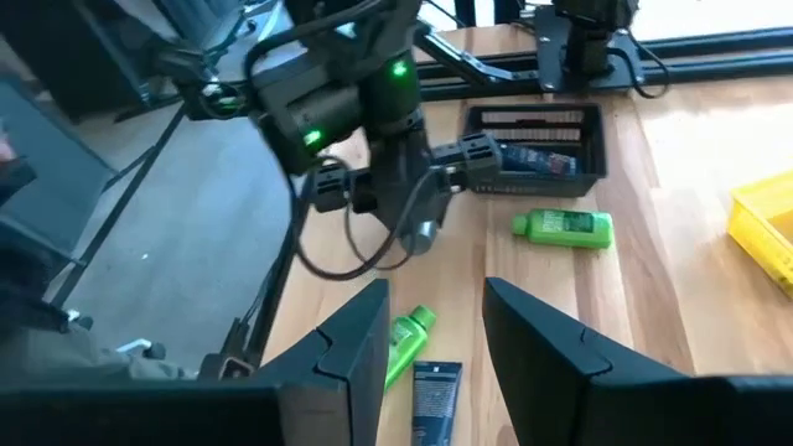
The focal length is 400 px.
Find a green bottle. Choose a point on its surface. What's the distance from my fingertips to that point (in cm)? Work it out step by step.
Where the fingertips would meet: pixel (443, 290), depth: about 10.9 cm
Green bottle: pixel (582, 229), depth: about 40.1 cm
Ahead = object depth - fingertip depth = 40.1 - 10.9 = 29.2 cm
Right of the fingertips: about 16.8 cm
Down from the fingertips: about -1.1 cm
Distance = sqrt(ahead^2 + right^2 + down^2) = sqrt(29.2^2 + 16.8^2 + (-1.1)^2) = 33.7 cm
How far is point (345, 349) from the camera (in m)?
0.065
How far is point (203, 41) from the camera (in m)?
2.557
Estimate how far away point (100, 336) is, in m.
1.476
